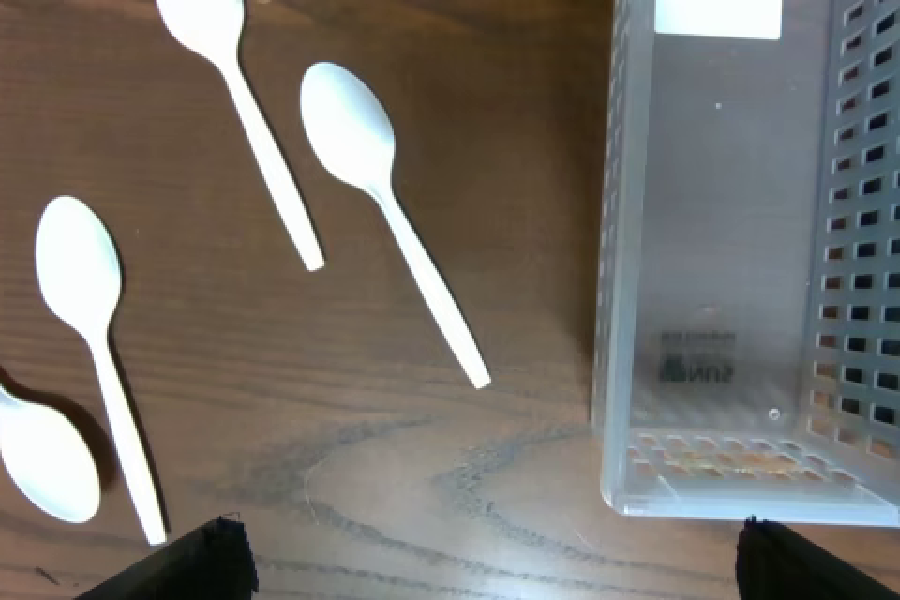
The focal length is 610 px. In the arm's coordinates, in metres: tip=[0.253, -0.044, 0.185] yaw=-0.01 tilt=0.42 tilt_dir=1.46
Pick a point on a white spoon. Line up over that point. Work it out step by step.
White spoon: pixel (347, 128)
Where the gripper would land: (466, 393)
Offset right in the picture ≈ -0.057 m
Offset up in the picture ≈ 0.123 m
Picture right, in the arm's axes = (cos(yaw), sin(yaw)) = (cos(-0.01), sin(-0.01)) = (1.000, -0.010)
Picture up, in the arm's axes = (-sin(yaw), cos(yaw)) = (0.010, 1.000)
Move = offset right × picture right + offset up × picture up = -0.057 × (1.000, -0.010) + 0.123 × (0.010, 1.000) = (-0.056, 0.124) m
Target = tip + move = (0.253, -0.044) + (-0.056, 0.124) = (0.197, 0.080) m
Length of the move = √((-0.056)² + 0.124²) = 0.136 m
Lined up before moving (within 0.02 m)? 0.136 ≥ 0.02, so no
